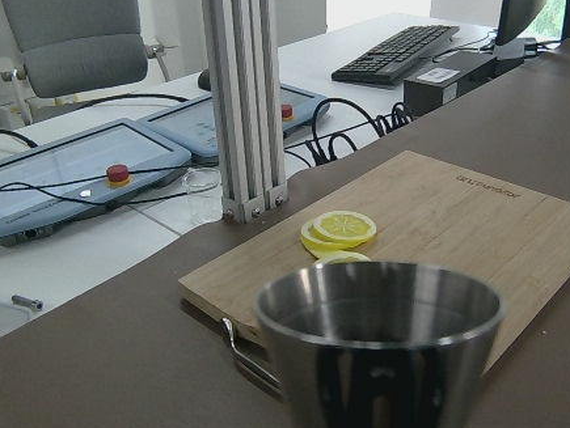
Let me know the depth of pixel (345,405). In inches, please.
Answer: Approximately 7.3 inches.
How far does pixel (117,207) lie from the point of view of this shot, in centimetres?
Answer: Approximately 87.5 centimetres.
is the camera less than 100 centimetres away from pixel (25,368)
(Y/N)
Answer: Y.
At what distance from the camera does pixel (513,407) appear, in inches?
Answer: Approximately 15.7 inches.
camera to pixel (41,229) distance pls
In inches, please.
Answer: Approximately 32.0 inches.
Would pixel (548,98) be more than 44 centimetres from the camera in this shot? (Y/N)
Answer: Y.
